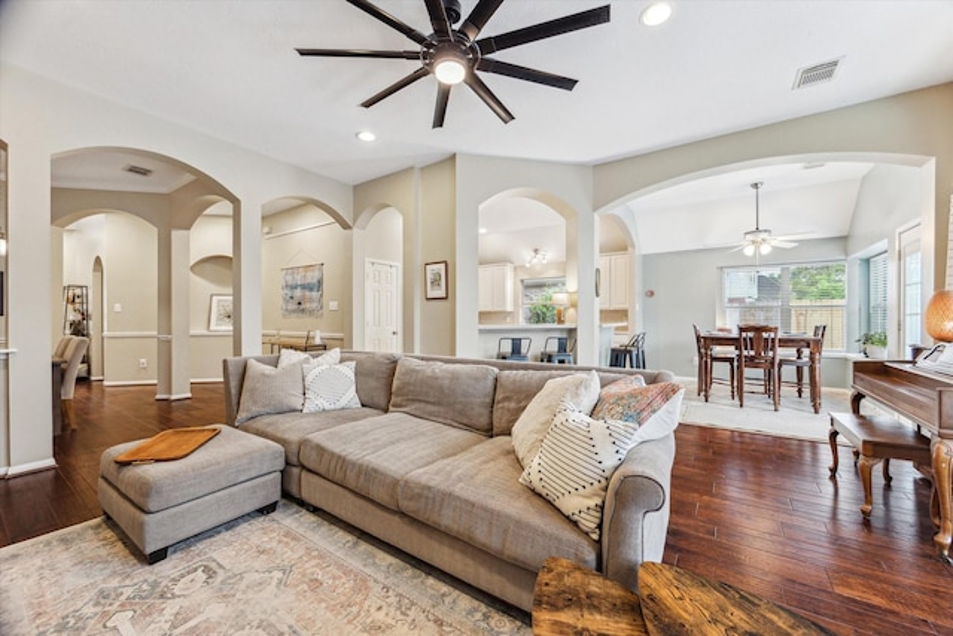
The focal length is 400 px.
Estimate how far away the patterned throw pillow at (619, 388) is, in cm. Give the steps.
Edge pixels: (635, 375), (596, 418)
True span ≈ 25.2 cm
Span in pixels = √((635 - 596)² + (418 - 375)²) = 58 px
Depth = focal length · true span / span in pixels = 400 · 25.2 / 58 = 173.8 cm
